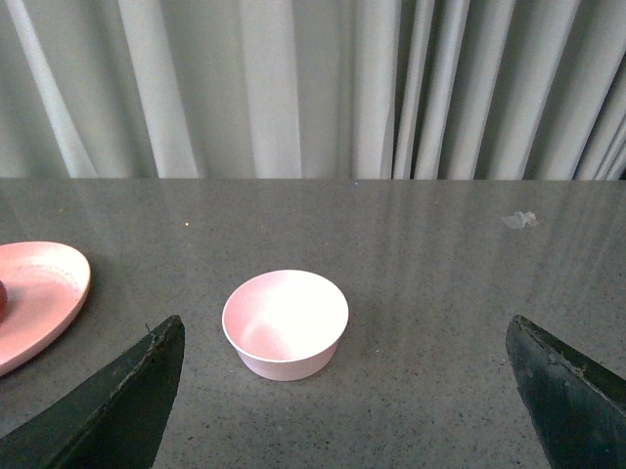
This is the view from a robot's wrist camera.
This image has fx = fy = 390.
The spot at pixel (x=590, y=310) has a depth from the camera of 17.0 inches.
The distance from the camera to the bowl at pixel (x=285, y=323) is 16.4 inches.
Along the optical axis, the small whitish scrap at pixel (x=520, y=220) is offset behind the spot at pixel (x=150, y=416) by 20.2 inches.
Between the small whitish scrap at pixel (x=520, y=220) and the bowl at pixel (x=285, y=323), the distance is 16.2 inches.
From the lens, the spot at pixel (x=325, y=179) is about 28.4 inches away.
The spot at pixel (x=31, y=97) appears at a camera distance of 26.2 inches.
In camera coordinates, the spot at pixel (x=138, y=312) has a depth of 16.9 inches.
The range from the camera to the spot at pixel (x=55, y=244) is 19.4 inches.
